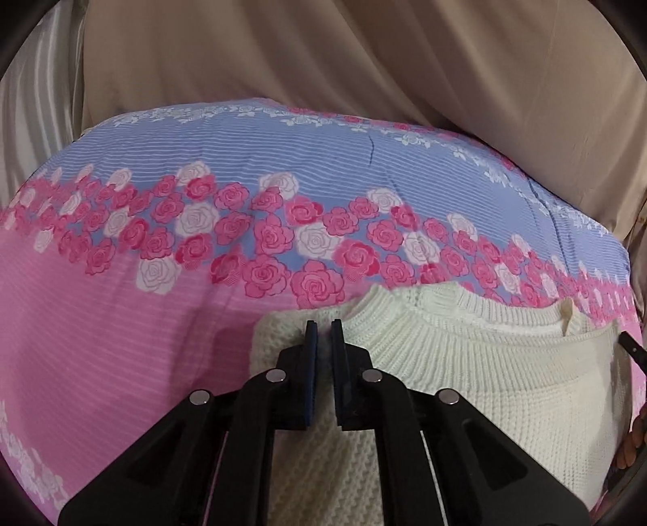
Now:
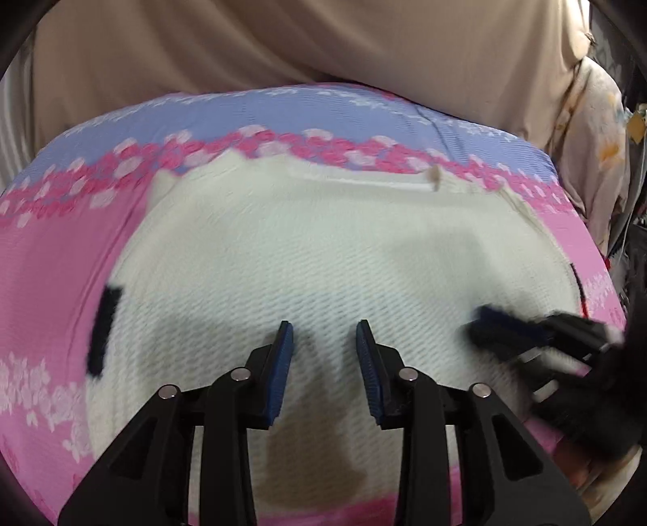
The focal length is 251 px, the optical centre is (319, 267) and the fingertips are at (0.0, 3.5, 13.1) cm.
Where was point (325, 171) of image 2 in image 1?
[485, 309]
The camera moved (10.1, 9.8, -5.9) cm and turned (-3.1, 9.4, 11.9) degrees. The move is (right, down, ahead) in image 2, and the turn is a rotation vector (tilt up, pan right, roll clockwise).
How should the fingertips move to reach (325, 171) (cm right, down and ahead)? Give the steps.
Same point in image 1: (485, 309)
Lens distortion: too large to triangulate
Depth ≈ 24.5 cm
Right of the camera ≈ 0.6 cm
Down from the camera ≈ -9.8 cm
From the fingertips = (right, down, depth) − fingertips = (0.6, -9.8, 24.5) − (0.0, 3.5, 13.1) = (0.6, -13.3, 11.4) cm
Between the fingers? no
